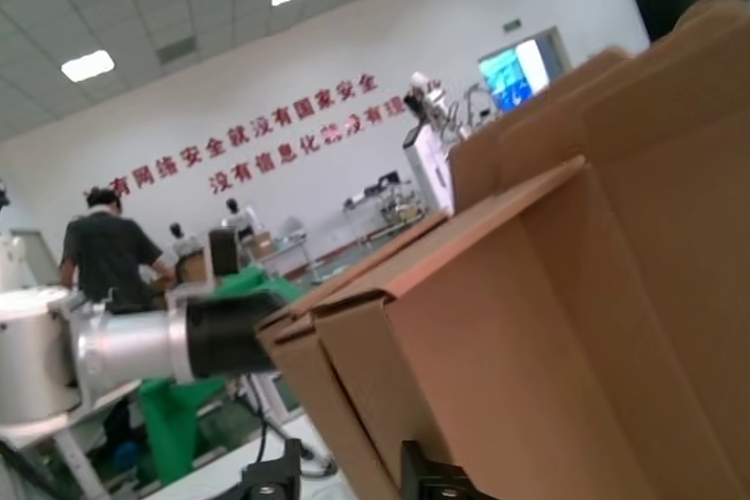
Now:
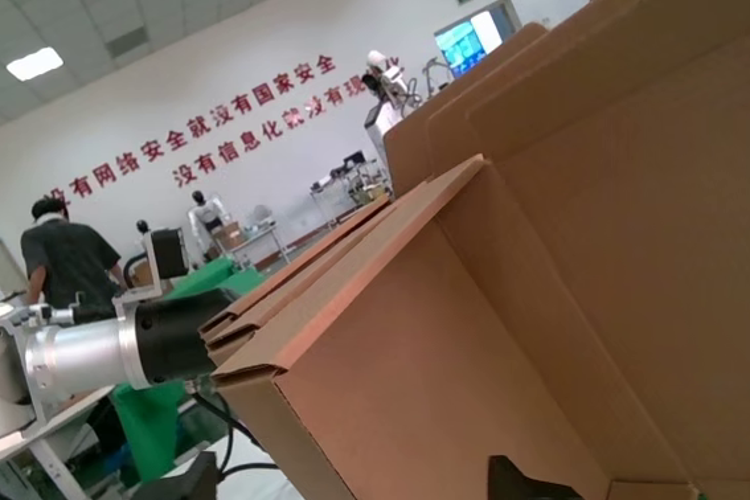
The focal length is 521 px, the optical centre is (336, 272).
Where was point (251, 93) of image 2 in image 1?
[292, 106]
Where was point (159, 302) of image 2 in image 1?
[209, 299]
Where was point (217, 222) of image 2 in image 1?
[249, 231]
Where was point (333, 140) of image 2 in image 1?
[369, 159]
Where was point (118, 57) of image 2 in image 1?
[167, 64]
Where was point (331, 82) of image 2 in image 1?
[371, 101]
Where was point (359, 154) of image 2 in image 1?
[394, 173]
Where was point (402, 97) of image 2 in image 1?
[443, 120]
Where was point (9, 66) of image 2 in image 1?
[64, 67]
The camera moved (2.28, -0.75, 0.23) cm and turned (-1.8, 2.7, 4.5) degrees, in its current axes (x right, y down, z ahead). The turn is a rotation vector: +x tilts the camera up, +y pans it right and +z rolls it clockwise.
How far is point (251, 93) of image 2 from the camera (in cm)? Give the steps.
In image 1: (292, 106)
Lens distortion: small
Corrected for the turn = (292, 106) rotated by (1.8, -2.7, -4.5) degrees = (253, 92)
Shift in x = 253 - 251 = 2 px, too small to triangulate
Depth: about 636.6 cm
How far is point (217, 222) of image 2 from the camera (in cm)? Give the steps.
In image 1: (249, 231)
Lens distortion: small
Corrected for the turn = (249, 231) rotated by (1.8, -2.7, -4.5) degrees = (220, 222)
Shift in x = 220 - 217 = 3 px, too small to triangulate
Depth: about 615.0 cm
